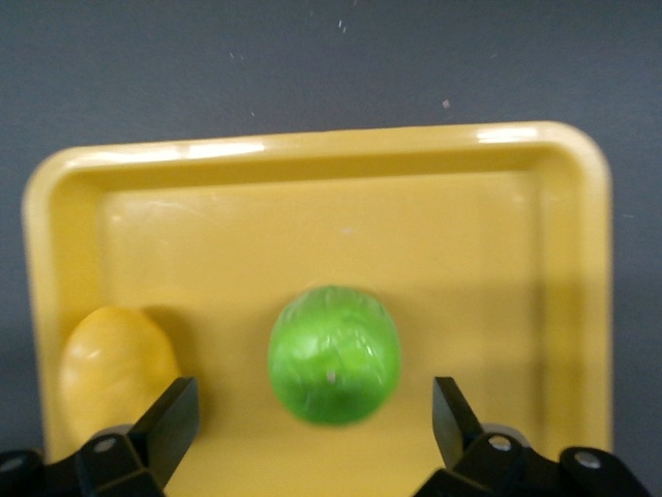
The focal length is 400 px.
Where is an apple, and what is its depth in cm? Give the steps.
Position in the image: (335, 354)
Opposite edges: (268, 355), (399, 355)
Size in pixels = 399 - 268 = 131 px
Actual size ~ 6.6 cm
Depth = focal length * actual size / size in pixels = 400 * 6.6 / 131 = 20.2 cm
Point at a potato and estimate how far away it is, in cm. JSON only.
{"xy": [115, 369], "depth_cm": 21.2}
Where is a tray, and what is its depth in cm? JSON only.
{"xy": [309, 154], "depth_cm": 22.5}
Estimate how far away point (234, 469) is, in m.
0.267
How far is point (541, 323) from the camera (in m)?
0.253
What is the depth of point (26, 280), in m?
0.263
